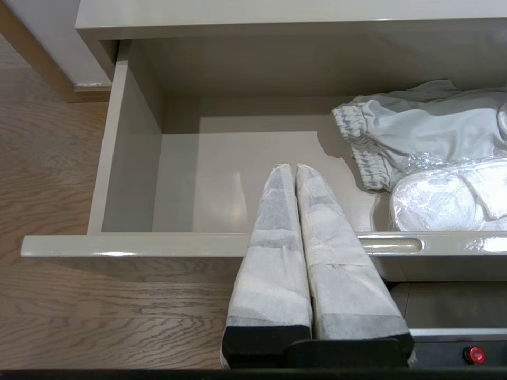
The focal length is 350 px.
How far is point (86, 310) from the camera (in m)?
0.852
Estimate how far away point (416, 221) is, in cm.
46.2
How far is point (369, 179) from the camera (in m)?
0.516
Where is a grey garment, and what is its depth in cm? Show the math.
Position in the image: (432, 119)
Endpoints: (352, 149), (497, 110)
Size in pixels = sqrt((497 - 352)^2 + (149 - 110)^2) = 150 px
Real size ≈ 23.0 cm
Distance = focal length * real size / size in pixels = 350 * 23.0 / 150 = 53.7 cm
